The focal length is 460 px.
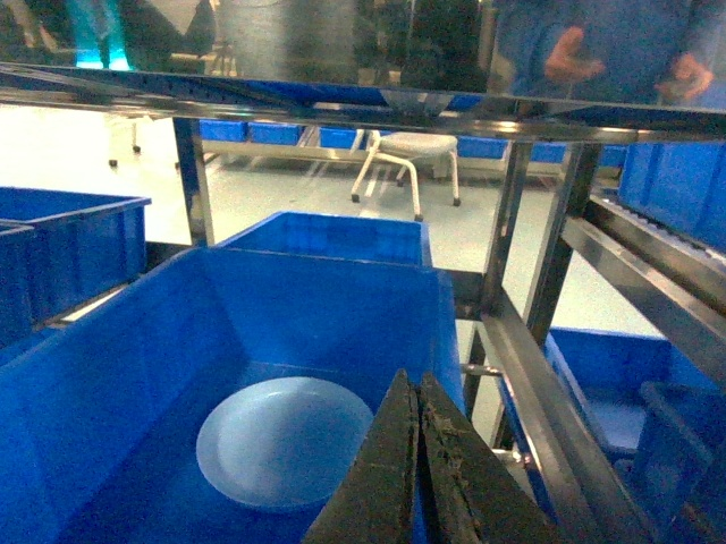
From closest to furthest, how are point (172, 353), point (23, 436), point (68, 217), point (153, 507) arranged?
1. point (23, 436)
2. point (153, 507)
3. point (172, 353)
4. point (68, 217)

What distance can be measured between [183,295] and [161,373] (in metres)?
0.094

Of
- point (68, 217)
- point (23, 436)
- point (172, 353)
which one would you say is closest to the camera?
point (23, 436)

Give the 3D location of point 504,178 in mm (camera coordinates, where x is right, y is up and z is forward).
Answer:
(267, 208, 903)

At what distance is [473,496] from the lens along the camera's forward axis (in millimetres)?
66

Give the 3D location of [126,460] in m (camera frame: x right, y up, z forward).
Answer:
(-0.247, -0.181, 0.459)

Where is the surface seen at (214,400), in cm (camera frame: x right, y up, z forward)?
(-19.0, -14.5, 55.8)

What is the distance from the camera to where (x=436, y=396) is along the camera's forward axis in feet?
0.291

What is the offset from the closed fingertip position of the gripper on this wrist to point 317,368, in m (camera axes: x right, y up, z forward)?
(-0.082, -0.096, 0.527)

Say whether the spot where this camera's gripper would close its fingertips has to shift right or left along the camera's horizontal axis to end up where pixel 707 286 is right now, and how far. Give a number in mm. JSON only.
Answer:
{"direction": "right", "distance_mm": 387}

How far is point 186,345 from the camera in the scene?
55.7cm

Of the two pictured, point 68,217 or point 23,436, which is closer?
point 23,436

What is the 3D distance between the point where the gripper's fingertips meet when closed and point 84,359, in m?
0.387

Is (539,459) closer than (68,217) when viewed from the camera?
Yes

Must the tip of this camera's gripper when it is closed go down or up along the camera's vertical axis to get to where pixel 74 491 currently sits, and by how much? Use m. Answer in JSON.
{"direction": "down", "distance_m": 0.158}

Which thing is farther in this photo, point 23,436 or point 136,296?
point 136,296

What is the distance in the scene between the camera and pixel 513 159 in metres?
0.868

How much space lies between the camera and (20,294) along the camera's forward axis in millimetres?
704

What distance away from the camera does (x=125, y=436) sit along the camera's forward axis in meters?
0.457

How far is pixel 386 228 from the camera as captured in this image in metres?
1.036

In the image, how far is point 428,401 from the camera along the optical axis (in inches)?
3.39

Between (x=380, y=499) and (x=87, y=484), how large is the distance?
0.454 meters

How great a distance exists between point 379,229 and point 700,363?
26.66 inches

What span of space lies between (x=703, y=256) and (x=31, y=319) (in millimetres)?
1008

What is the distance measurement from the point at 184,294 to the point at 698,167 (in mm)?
770

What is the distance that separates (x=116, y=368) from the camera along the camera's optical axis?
431mm

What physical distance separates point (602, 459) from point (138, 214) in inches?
39.68
